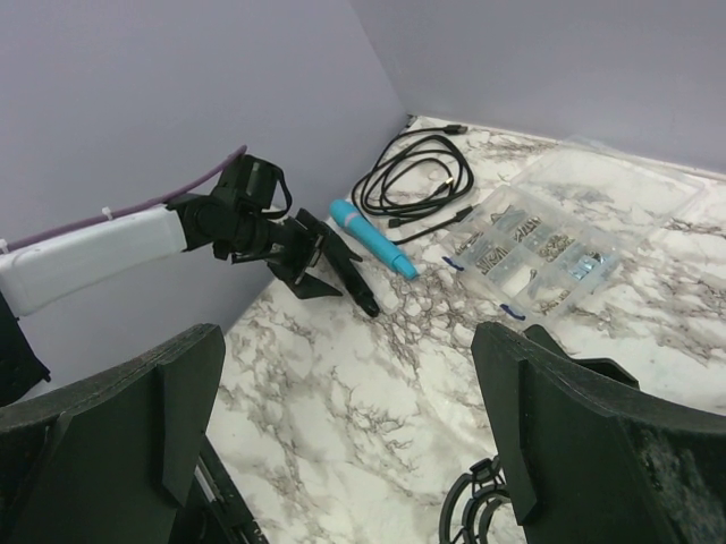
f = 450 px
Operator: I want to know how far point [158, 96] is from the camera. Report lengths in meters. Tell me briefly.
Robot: It's 0.64 m away.
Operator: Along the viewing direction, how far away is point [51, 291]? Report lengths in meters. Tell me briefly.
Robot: It's about 0.42 m away.
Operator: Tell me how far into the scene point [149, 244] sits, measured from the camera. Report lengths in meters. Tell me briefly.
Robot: Its depth is about 0.49 m.
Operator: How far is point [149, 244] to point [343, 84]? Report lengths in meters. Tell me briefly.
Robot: Somewhere around 0.51 m.
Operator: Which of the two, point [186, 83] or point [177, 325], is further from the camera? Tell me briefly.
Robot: That would be point [177, 325].
